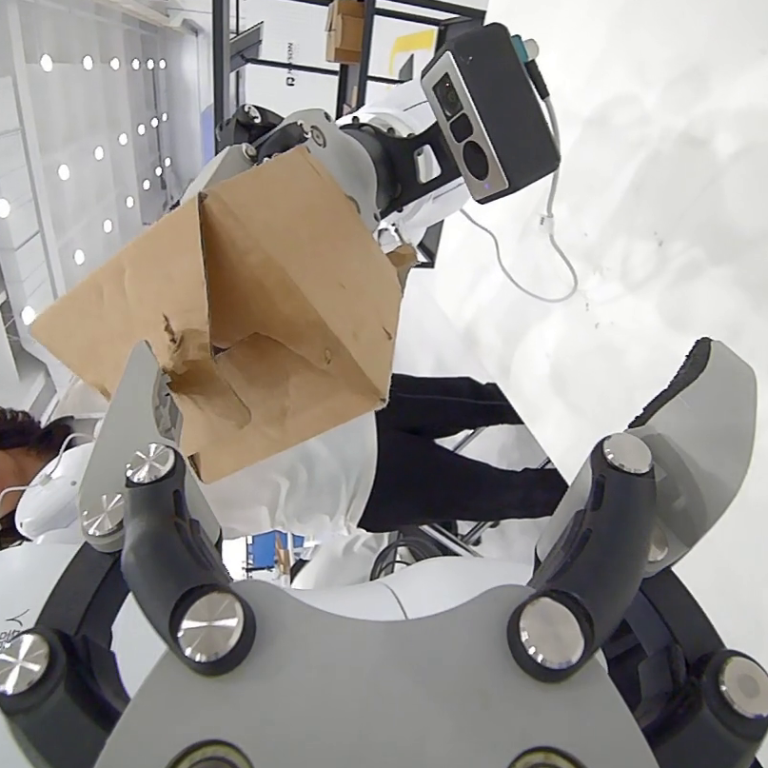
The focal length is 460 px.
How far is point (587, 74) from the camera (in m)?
0.42
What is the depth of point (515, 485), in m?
1.03
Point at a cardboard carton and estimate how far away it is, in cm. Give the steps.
Position in the image: (264, 297)
Edge pixels: (156, 223), (321, 431)
Apparent span = sqrt((321 - 156)**2 + (431 - 223)**2) = 265 px
Actual span ~ 7.8 cm
Distance from the camera = focal length * actual span / apparent span = 460 * 7.8 / 265 = 13.5 cm
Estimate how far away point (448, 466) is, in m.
0.99
